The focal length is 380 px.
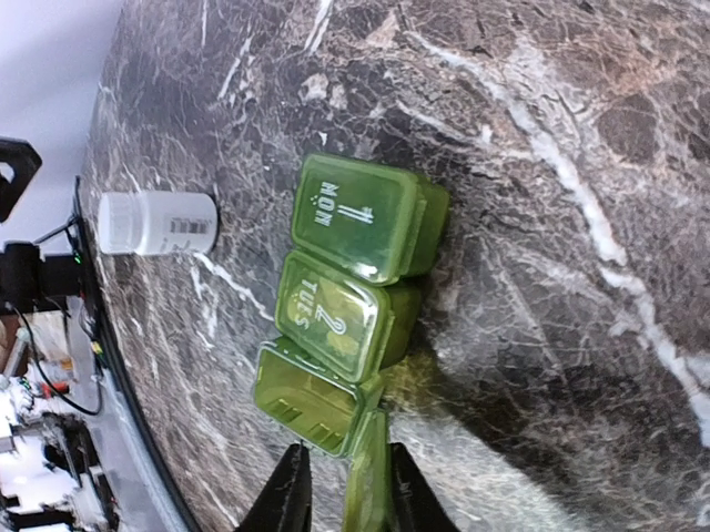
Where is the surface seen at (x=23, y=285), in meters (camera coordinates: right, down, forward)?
(-0.407, 0.024, 0.363)

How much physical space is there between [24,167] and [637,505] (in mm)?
261

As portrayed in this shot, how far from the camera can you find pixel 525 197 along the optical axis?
0.089 meters

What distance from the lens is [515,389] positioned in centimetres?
9.2

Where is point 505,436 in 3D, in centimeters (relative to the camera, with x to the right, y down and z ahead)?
(4.6, 4.8, 9.4)

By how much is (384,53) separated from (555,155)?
6.7 centimetres

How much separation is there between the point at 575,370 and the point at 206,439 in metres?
0.224

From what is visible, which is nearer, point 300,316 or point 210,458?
point 300,316

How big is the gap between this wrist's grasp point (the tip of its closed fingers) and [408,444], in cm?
3.2

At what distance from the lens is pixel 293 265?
11.1 cm

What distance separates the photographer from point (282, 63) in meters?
0.150

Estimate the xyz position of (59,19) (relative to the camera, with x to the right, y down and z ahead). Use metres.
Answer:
(-0.421, -0.365, 0.366)

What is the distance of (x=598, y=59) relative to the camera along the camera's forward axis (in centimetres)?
7.1

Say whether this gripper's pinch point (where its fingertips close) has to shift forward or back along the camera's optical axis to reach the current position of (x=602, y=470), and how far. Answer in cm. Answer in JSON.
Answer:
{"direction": "back", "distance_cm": 1.9}

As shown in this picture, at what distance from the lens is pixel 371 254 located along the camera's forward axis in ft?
0.302

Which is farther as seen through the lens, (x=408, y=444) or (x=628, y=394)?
(x=408, y=444)

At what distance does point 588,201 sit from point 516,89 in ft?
0.116

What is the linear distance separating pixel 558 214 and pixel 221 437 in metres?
0.212

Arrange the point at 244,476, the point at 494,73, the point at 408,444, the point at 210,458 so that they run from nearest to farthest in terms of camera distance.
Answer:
the point at 494,73 → the point at 408,444 → the point at 244,476 → the point at 210,458

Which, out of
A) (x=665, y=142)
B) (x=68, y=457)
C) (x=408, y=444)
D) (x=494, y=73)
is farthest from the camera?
(x=68, y=457)

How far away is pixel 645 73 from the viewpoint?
0.063 m

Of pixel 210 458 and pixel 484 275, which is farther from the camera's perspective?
pixel 210 458

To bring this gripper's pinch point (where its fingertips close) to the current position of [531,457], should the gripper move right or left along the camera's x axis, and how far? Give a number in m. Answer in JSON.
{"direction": "right", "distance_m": 0.052}

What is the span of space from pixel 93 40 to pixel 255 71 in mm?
492

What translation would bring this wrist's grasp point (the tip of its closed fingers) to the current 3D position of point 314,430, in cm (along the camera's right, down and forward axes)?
(-1.0, -0.2, 1.5)

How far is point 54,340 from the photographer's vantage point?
2.457 ft

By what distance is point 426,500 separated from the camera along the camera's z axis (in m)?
0.065
